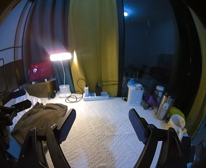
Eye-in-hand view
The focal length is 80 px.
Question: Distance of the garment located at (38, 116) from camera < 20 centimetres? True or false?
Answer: False

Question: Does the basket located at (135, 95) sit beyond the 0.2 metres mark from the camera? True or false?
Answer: True

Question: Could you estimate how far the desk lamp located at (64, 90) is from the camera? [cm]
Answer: 60.2 centimetres

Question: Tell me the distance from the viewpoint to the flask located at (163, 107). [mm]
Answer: 292 millimetres

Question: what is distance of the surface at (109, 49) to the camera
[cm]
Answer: 43.5 centimetres

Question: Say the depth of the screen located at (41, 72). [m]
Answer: 0.524 metres

